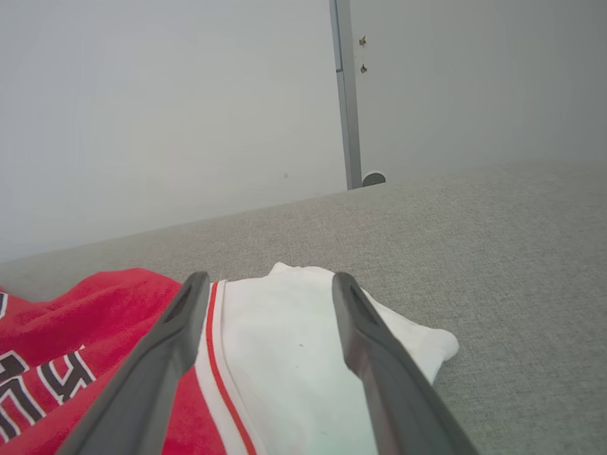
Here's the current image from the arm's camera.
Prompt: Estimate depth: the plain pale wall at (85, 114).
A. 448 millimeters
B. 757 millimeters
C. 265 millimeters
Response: A.

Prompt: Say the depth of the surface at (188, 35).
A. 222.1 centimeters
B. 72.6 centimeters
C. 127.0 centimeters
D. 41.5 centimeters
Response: D.

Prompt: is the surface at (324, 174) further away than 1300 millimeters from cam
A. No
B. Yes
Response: A.

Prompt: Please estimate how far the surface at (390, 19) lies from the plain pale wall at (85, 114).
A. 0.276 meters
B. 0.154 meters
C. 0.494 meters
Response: C.

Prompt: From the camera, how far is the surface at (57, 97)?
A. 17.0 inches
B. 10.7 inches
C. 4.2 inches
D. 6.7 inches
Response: A.

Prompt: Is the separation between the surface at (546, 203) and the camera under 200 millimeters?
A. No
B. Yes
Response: A.

